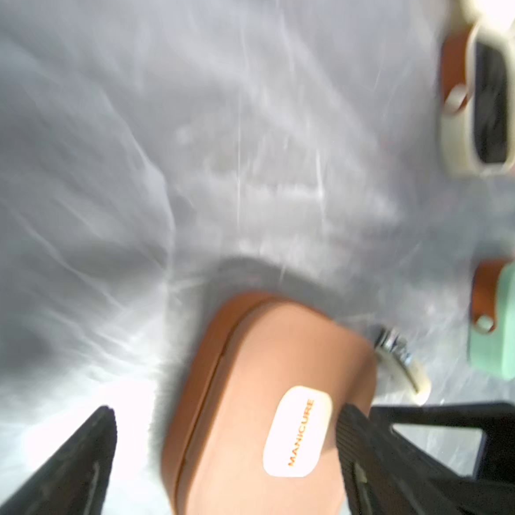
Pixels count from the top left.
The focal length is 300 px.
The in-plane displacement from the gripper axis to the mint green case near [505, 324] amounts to 25.6 cm right and 9.2 cm down.
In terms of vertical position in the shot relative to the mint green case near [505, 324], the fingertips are further down.
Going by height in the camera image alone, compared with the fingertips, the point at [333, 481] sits lower.
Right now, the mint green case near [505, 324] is 31.2 cm from the gripper tips.
